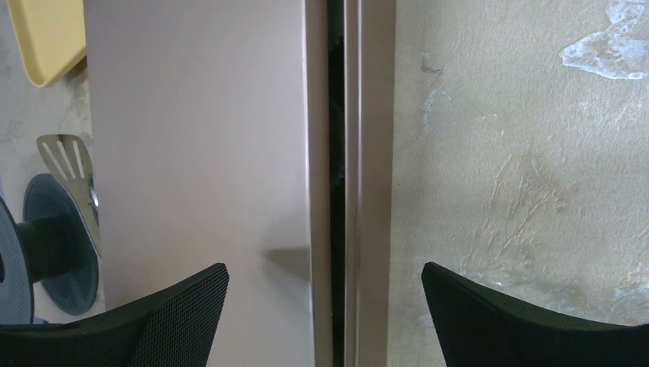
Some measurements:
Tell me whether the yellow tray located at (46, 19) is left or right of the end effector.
left
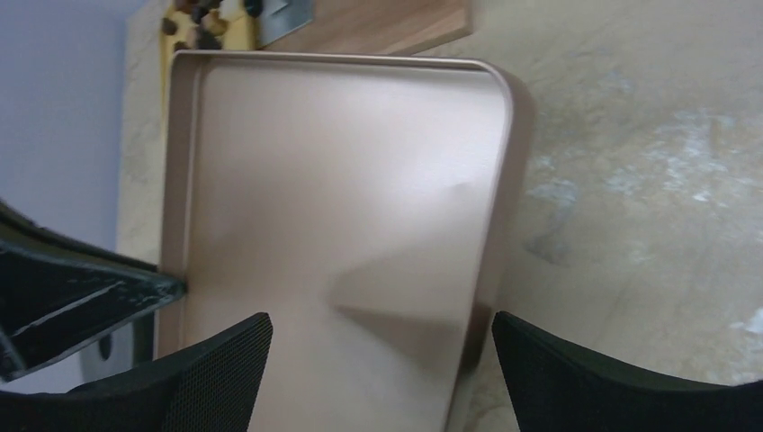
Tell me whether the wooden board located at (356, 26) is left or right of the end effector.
left
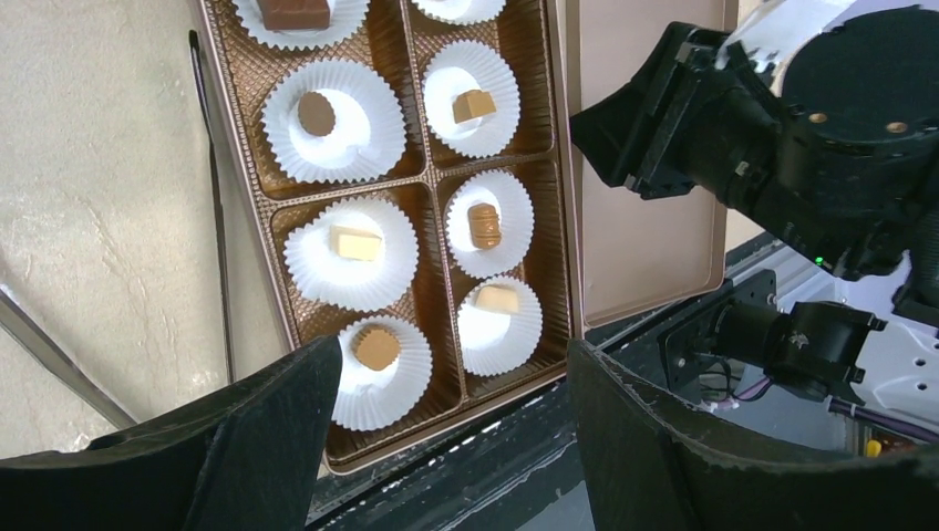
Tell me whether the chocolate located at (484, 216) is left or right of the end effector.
right
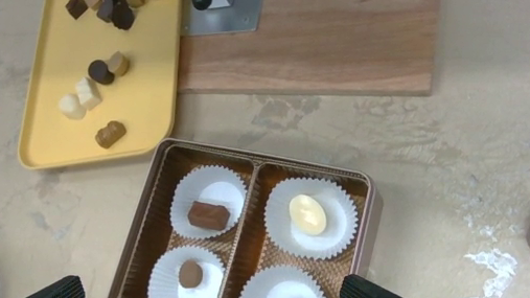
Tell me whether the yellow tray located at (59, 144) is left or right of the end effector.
left
